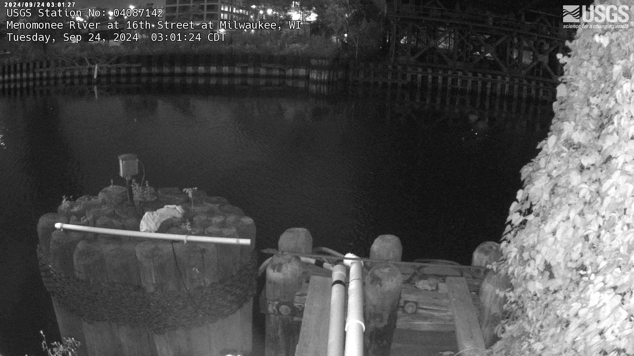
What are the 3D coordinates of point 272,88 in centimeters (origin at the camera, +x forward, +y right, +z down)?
(2872, -232, -466)

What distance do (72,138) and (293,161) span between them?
679cm

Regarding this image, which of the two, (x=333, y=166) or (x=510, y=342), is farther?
(x=333, y=166)

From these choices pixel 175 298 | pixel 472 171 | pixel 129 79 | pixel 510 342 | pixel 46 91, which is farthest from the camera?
pixel 129 79

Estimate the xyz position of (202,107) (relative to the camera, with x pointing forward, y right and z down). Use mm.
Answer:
(21688, -4476, -2745)

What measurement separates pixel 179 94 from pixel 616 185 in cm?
2501

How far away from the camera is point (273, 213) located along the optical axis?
9688 mm

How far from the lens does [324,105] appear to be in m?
23.0

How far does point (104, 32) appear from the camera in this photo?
140ft

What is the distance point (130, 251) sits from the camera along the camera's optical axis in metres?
3.87

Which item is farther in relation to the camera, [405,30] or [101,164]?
[405,30]

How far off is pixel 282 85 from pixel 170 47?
13.8 m

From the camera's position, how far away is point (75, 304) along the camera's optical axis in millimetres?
4168

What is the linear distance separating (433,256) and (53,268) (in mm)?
5689

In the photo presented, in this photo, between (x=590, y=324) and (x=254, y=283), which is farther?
(x=254, y=283)

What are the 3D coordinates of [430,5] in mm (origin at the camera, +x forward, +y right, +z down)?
(28609, 5870, -8903)

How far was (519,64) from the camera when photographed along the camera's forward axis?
26000 mm

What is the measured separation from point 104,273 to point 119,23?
44.0 m

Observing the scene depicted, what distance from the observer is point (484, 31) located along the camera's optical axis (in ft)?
84.4

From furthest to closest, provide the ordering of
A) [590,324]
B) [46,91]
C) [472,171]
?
[46,91]
[472,171]
[590,324]

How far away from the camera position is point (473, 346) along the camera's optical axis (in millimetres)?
3271

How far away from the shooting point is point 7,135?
15.8 m

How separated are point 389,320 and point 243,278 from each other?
121cm
